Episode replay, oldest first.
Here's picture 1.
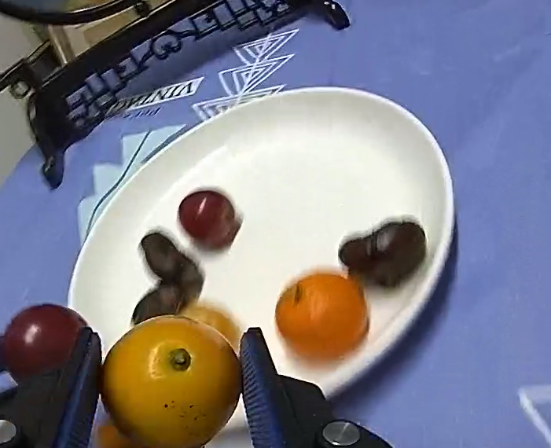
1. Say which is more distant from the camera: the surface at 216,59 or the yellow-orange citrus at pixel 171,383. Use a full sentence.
Comparing how far the surface at 216,59 and the yellow-orange citrus at pixel 171,383 are from the camera, the farther is the surface at 216,59.
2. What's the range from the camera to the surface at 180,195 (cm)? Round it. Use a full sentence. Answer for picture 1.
Judging by eye, the surface at 180,195 is 38 centimetres from the camera.
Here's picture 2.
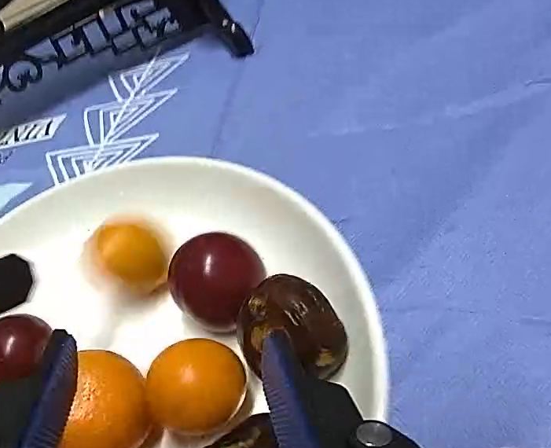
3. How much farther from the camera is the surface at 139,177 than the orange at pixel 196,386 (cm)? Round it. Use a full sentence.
Taking the orange at pixel 196,386 as the reference, the surface at 139,177 is farther away by 10 centimetres.
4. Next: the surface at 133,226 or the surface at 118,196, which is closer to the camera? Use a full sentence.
Between the surface at 133,226 and the surface at 118,196, the lens is nearest to the surface at 133,226.
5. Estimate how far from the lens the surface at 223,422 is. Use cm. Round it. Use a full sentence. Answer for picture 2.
Along the camera's viewing axis, the surface at 223,422 is 16 centimetres out.
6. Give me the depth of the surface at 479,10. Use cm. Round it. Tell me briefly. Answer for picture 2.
The surface at 479,10 sits 34 centimetres from the camera.
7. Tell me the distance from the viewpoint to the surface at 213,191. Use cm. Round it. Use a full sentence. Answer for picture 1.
The image puts the surface at 213,191 at a depth of 32 centimetres.
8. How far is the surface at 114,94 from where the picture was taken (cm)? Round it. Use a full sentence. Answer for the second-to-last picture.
Measured from the camera, the surface at 114,94 is 56 centimetres away.
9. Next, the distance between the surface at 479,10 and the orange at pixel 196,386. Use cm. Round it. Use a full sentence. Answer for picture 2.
Measured point to point, the surface at 479,10 and the orange at pixel 196,386 are 35 centimetres apart.
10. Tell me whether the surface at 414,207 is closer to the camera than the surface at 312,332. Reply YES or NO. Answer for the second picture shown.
NO
